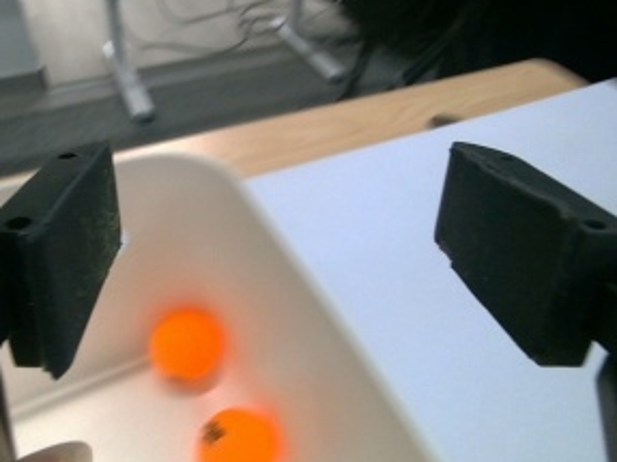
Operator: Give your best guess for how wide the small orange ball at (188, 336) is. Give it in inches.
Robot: 1.7 inches.
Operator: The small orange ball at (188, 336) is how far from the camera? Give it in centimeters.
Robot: 27.4 centimeters.
